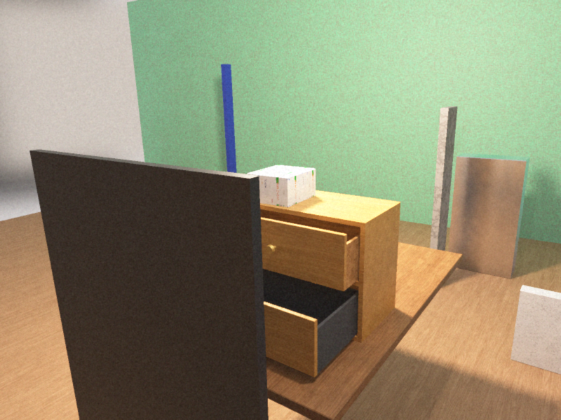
Query: Along the viewing direction, how far away is the box at (285, 185) (inches)? Leave out the unit.
Result: 49.0
Query: By how much does the camera's distance to pixel (130, 381) exceed its distance to pixel (187, 173) (inches)? Leave out the unit.
Result: 10.0
Query: What distance separates pixel (91, 386) from the camera (inches)? Leave out the unit.
Result: 39.3
Query: For this photo, is pixel (221, 283) or pixel (266, 213) closer to the camera?
Result: pixel (221, 283)
Query: How far back from the lens is pixel (377, 318) (inches)? Leave out the unit.
Result: 49.9
Query: distance from camera to pixel (313, 199) (inches)? Leave out the unit.
Result: 52.7
